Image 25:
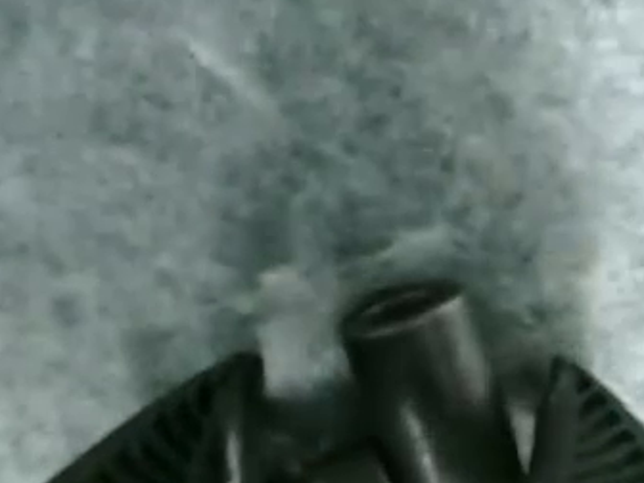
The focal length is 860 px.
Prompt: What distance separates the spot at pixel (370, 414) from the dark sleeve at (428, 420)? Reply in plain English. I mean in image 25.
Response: About 0.9 centimetres, straight-line.

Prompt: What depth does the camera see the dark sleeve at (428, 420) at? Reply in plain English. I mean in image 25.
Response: 10.6 centimetres.

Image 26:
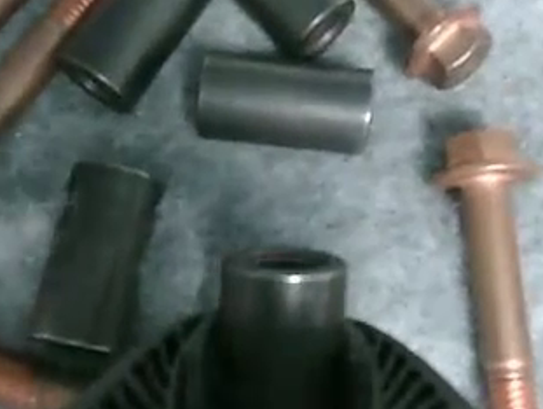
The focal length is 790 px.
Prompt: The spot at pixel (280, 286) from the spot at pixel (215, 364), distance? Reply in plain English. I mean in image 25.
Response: Roughly 1.4 centimetres.

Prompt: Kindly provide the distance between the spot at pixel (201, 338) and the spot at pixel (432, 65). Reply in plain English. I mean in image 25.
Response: About 4.9 centimetres, straight-line.

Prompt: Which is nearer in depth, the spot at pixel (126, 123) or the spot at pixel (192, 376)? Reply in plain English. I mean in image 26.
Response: The closer one is the spot at pixel (192, 376).

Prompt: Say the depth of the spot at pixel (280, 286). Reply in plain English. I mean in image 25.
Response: Approximately 12.0 centimetres.

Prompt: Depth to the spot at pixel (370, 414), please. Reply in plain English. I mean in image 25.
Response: The spot at pixel (370, 414) sits about 11.1 centimetres away.

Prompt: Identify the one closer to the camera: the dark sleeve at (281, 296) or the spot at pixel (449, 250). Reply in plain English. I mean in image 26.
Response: The dark sleeve at (281, 296) is closer.

